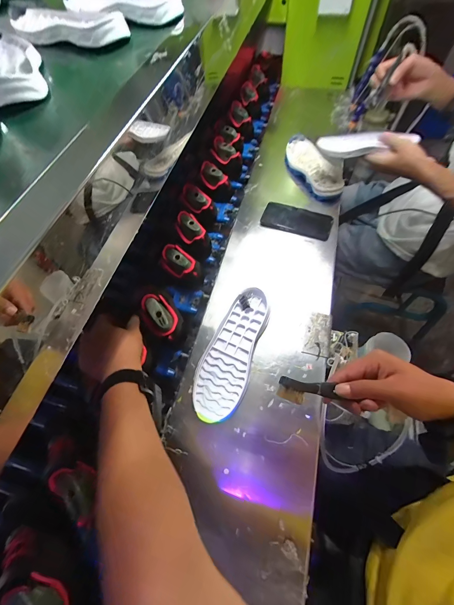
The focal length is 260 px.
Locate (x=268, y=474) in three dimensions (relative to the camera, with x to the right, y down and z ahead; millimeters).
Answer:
(61, 254, 386)

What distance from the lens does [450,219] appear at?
0.593m

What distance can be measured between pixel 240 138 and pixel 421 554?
0.923 m

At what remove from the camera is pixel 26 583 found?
1.035 ft

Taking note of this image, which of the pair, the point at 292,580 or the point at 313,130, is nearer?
the point at 292,580

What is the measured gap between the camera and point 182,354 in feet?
1.713

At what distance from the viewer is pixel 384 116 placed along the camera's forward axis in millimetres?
818

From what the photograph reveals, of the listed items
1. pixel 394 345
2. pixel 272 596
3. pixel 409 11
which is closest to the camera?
pixel 272 596

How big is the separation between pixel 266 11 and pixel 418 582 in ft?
4.095

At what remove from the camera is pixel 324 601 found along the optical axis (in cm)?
52.5

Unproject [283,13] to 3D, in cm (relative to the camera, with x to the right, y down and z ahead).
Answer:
(16.8, -85.7, 77.3)

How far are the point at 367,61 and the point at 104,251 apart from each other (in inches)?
35.86

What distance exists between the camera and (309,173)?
66.7cm

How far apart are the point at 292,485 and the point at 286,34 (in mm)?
1205

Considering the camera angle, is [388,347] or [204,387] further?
[388,347]

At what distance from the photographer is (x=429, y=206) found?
619 millimetres

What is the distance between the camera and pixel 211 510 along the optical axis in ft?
1.205

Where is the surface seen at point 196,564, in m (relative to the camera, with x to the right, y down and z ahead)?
(-0.024, 0.206, 0.205)

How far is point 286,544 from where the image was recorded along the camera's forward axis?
347mm

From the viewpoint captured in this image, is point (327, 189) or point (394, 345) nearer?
point (394, 345)

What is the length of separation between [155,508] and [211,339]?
0.277 m

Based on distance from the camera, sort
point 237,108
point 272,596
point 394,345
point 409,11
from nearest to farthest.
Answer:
point 272,596
point 394,345
point 409,11
point 237,108

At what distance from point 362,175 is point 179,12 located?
0.740 m
